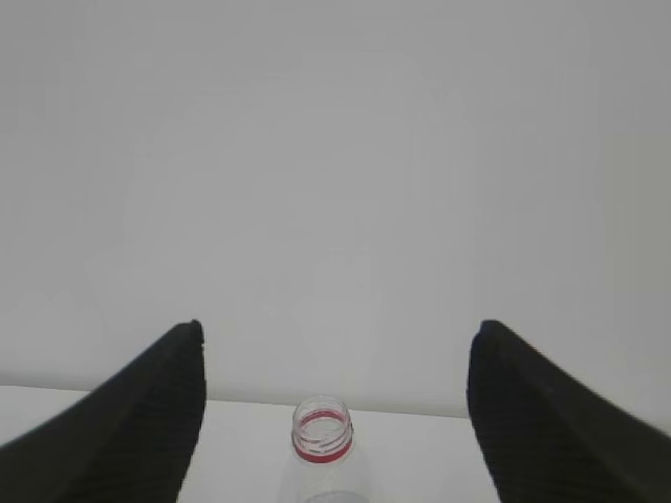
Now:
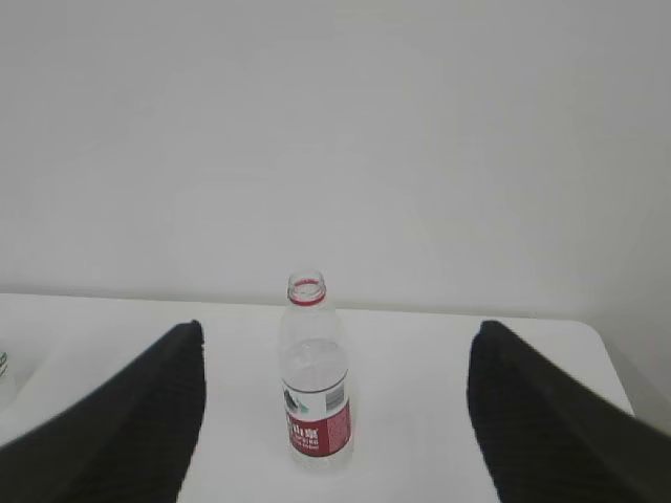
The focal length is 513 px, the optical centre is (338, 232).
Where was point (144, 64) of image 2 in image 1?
[115, 103]
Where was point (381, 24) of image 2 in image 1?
[421, 42]
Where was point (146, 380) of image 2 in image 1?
on the gripper
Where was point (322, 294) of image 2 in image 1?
[347, 442]
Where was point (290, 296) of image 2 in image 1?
[296, 444]
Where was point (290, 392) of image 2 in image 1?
out of view
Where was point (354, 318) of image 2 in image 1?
[387, 426]
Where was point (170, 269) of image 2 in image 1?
hidden
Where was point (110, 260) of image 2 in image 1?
[80, 347]
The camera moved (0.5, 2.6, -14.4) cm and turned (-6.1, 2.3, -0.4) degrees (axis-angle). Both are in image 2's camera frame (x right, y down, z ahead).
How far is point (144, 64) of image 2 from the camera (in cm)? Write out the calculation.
Same point in image 1: (115, 103)
Lens distortion: small
Corrected for the turn = (115, 103) rotated by (6.1, -2.3, 0.4) degrees = (83, 38)
Parallax in x = 83 - 144 = -61 px
Pixels from centre = 83 - 338 = -255 px
Depth = (focal length * move right - pixels from centre * move ahead) / parallax = (513 * 0.5 - (-255) * (-14.4)) / (-61) = (256.5 - 3672) / (-61) = -3415.5 / (-61) = 56.0 cm
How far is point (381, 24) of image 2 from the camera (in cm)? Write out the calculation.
Same point in image 1: (421, 42)
Lens distortion: small
Corrected for the turn = (421, 42) rotated by (6.1, -2.3, 0.4) degrees = (405, -21)
Parallax in y = -21 - 24 = -45 px
Pixels from centre = -21 - 232 = -253 px
Depth = (focal length * move down - pixels from centre * move ahead) / parallax = (513 * 2.6 - (-253) * (-14.4)) / (-45) = (1333.8 - 3643.2) / (-45) = -2309.4 / (-45) = 51.3 cm
